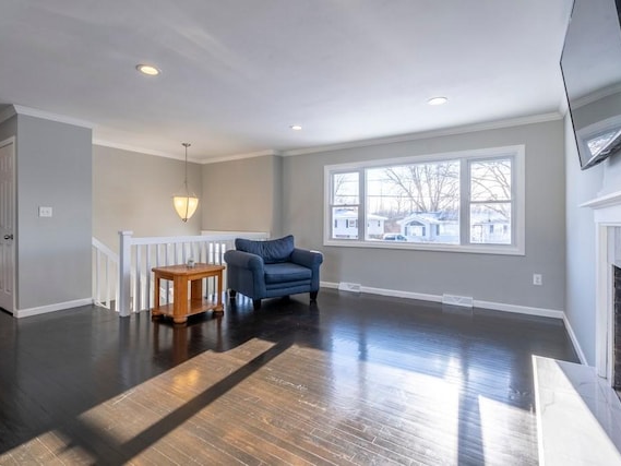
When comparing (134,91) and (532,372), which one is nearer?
(532,372)

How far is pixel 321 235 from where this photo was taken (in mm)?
5653

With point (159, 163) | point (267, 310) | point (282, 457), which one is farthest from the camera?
point (159, 163)

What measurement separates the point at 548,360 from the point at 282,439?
2.06 m

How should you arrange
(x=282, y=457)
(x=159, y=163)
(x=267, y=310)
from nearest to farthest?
(x=282, y=457) < (x=267, y=310) < (x=159, y=163)

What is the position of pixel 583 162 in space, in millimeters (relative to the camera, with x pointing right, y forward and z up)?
(1680, 2064, 437)

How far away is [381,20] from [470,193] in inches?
115

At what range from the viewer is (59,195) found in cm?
416

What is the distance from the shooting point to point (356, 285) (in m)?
5.25

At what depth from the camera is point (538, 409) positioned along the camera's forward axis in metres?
1.81

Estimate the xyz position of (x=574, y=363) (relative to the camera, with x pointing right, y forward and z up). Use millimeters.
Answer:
(1843, 2342, -913)

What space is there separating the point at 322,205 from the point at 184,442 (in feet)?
14.1

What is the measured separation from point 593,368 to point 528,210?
2244 millimetres

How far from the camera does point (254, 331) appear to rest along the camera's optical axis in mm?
3376

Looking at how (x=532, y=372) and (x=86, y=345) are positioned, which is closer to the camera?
(x=532, y=372)

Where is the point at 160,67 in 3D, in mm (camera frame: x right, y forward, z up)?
(-1179, 2735, 1311)

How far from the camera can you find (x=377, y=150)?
509 centimetres

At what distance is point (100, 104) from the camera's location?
362 centimetres

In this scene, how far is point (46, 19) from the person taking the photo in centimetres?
213

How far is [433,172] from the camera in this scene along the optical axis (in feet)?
15.3

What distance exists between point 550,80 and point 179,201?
14.7 feet

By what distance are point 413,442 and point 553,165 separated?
140 inches

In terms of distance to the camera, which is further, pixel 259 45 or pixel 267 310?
pixel 267 310
